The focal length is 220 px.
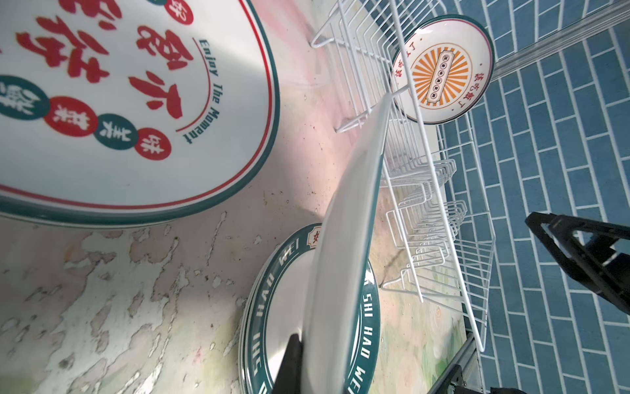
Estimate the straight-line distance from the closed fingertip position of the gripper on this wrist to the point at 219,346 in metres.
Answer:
0.106

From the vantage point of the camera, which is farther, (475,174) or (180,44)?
(475,174)

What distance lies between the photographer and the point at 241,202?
0.197 meters

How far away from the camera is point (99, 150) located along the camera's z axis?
0.364 feet

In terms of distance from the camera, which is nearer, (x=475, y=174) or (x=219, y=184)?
(x=219, y=184)

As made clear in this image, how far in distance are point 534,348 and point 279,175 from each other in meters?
0.831

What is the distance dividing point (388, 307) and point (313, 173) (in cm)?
23.4

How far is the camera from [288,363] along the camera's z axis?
7.0cm

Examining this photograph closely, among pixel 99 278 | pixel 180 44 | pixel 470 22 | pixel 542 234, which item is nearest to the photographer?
pixel 99 278

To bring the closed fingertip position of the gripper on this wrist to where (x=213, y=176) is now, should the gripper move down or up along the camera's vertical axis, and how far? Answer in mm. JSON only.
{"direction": "up", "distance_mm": 74}

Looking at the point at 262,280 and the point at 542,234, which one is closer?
the point at 262,280

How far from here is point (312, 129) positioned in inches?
11.06

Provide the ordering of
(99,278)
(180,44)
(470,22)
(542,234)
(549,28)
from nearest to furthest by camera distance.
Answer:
(99,278) < (180,44) < (542,234) < (470,22) < (549,28)

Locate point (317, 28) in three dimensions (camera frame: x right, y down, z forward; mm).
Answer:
(16, -253, 320)

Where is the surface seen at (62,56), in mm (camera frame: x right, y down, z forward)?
(-118, -73, 108)

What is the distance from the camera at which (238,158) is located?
0.501 ft

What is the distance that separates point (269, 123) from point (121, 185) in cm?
10.2

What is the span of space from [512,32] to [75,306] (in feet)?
3.082

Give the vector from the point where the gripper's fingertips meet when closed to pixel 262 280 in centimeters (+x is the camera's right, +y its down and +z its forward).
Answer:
(-3.3, -0.5, 7.4)

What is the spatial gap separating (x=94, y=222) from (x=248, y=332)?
0.107m

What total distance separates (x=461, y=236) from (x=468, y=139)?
297 mm

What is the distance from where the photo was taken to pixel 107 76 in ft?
0.390

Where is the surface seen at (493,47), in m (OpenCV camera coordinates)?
(0.330, -0.276, 0.390)

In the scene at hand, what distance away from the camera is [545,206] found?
58.7cm

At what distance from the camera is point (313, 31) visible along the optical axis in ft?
1.026

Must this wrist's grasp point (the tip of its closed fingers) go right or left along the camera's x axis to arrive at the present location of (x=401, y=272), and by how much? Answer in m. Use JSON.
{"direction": "right", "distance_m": 0.169}

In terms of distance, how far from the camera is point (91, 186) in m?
0.102
